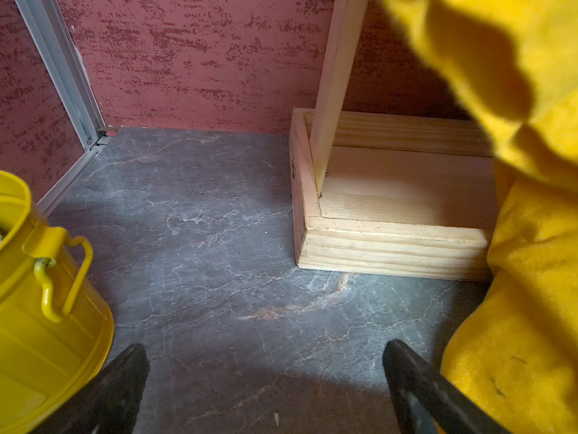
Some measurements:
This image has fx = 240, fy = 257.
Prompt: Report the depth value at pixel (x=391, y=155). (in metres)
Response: 0.388 metres

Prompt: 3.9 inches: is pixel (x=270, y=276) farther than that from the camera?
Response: yes

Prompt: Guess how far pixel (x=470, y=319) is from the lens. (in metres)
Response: 0.194 metres

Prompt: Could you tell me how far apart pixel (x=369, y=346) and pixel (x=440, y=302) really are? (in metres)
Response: 0.081 metres

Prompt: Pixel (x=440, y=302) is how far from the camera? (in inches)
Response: 9.0 inches

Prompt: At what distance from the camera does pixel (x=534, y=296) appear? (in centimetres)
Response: 16.6 centimetres

